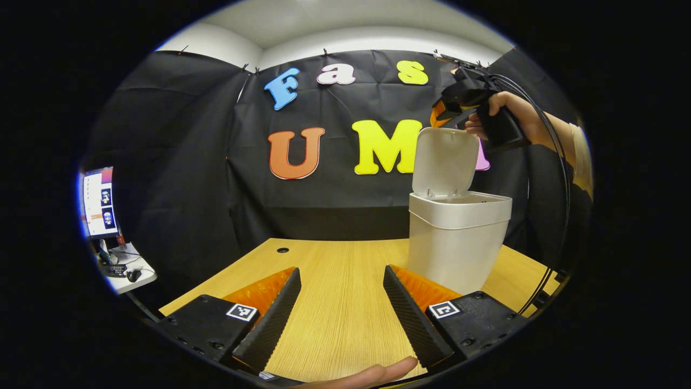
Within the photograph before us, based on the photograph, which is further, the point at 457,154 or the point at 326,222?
the point at 326,222

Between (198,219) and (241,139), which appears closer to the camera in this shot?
(198,219)

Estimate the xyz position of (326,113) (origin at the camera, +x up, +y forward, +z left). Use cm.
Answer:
(47.3, 76.1, 8.4)

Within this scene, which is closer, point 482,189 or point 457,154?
point 457,154

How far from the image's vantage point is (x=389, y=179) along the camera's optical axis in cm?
73.8

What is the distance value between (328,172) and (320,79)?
0.62 m

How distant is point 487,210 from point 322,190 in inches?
25.33

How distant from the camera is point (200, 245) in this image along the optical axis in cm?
56.8

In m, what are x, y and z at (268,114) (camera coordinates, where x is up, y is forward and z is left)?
(0.511, 0.771, 0.407)

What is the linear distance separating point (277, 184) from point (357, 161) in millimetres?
388

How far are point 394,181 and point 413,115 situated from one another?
402mm

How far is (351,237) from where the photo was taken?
762 mm

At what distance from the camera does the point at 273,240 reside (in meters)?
0.76

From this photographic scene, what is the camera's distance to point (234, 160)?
75.2cm

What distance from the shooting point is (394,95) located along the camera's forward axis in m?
0.73

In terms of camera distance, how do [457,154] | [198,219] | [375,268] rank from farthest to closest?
1. [198,219]
2. [375,268]
3. [457,154]

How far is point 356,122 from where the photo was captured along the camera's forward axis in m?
0.74

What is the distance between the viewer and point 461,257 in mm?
233

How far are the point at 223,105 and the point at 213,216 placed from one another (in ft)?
2.27

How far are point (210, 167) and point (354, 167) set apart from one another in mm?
708

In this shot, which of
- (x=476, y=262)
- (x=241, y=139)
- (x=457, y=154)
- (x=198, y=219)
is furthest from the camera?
(x=241, y=139)

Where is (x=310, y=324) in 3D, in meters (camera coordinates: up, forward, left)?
(-0.283, 0.246, 0.066)

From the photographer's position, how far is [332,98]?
2.473ft
